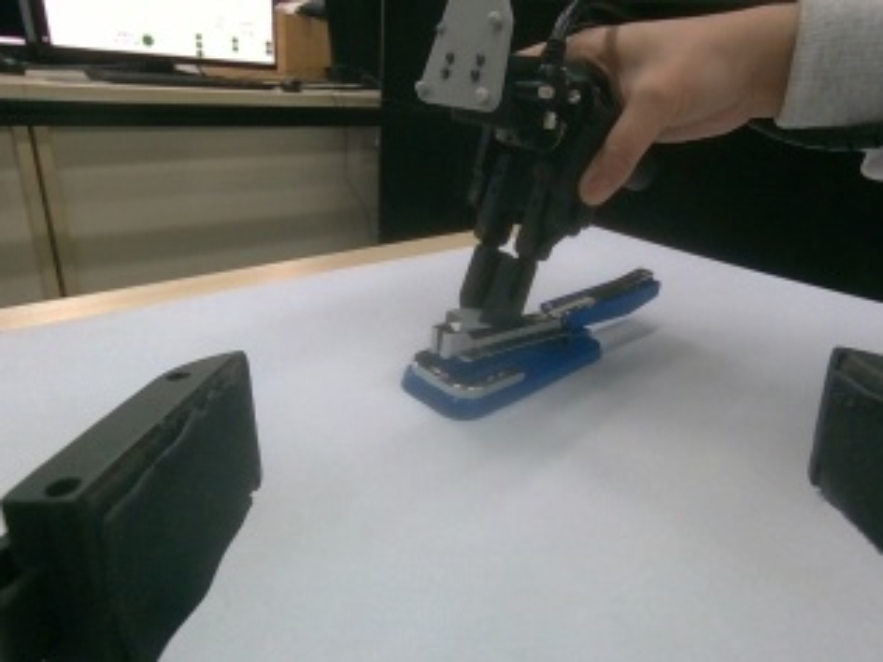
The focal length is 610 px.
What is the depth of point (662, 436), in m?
0.327
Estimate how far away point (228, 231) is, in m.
1.651
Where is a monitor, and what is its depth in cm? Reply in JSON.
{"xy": [152, 29], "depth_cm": 129.0}
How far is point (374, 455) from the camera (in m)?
0.286
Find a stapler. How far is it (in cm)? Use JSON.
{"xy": [511, 360], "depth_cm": 35.3}
